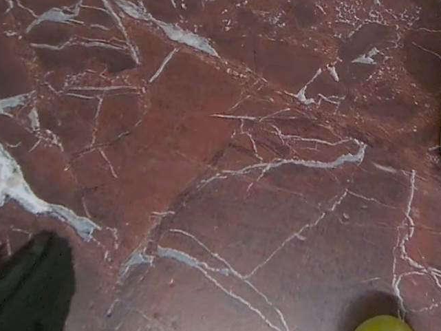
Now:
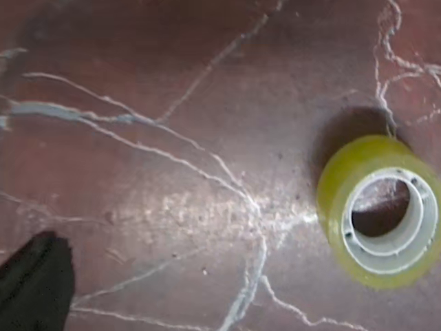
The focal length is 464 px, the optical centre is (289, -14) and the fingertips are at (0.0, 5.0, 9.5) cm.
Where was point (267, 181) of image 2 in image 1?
out of view
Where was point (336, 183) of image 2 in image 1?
out of view
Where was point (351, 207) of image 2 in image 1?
out of view
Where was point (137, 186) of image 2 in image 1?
[224, 323]
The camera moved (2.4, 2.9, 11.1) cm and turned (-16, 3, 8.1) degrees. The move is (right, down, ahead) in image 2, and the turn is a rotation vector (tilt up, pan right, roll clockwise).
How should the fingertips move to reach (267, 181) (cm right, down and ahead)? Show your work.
Match in image 1: out of view, so can't triangulate
Depth ≈ 17.1 cm
Right of the camera ≈ -0.8 cm
Down from the camera ≈ 6.7 cm
From the fingertips = (right, down, depth) − fingertips = (-0.8, 6.7, 17.1) − (0.0, 5.0, 9.5) = (-0.8, 1.7, 7.6) cm
Between the fingers? no
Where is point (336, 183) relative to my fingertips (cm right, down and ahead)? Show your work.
Match in image 1: out of view, so can't triangulate
Depth ≈ 16.2 cm
Right of the camera ≈ 1.6 cm
Down from the camera ≈ 6.4 cm
From the fingertips = (right, down, depth) − fingertips = (1.6, 6.4, 16.2) − (0.0, 5.0, 9.5) = (1.6, 1.4, 6.7) cm
Between the fingers? no
